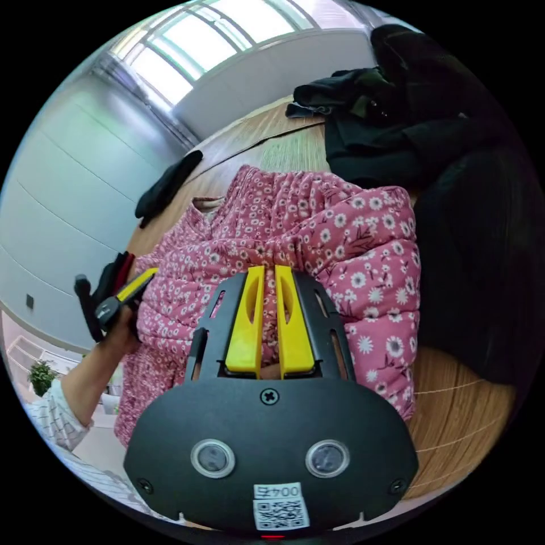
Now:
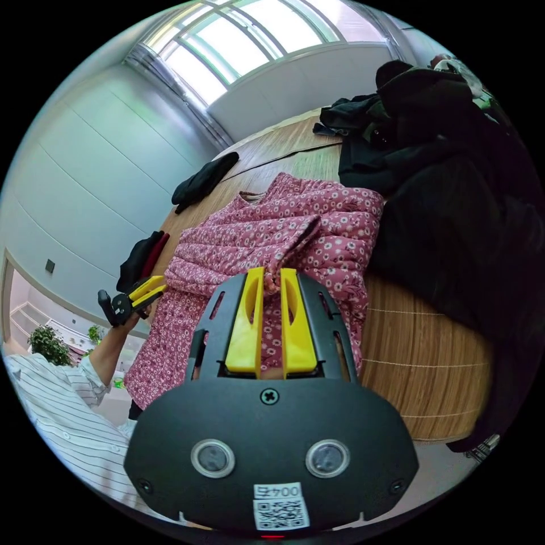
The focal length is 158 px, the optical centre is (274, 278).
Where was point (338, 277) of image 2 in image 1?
hidden
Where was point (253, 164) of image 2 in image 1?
[217, 160]
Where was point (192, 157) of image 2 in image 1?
[158, 163]
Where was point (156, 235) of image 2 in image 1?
[121, 257]
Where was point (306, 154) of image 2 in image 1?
[278, 140]
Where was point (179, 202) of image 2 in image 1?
[143, 215]
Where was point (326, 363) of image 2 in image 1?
on the gripper
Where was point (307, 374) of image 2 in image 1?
on the gripper
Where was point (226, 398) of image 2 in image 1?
on the gripper
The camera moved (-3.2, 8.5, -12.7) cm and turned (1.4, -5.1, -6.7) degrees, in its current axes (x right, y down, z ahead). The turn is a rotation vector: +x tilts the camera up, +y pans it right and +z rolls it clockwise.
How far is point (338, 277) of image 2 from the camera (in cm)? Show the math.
Same point in image 1: hidden, so can't triangulate
Depth ≈ 19.0 cm
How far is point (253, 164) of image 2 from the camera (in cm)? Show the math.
Same point in image 1: (217, 160)
Lens distortion: too large to triangulate
Depth ≈ 72.0 cm
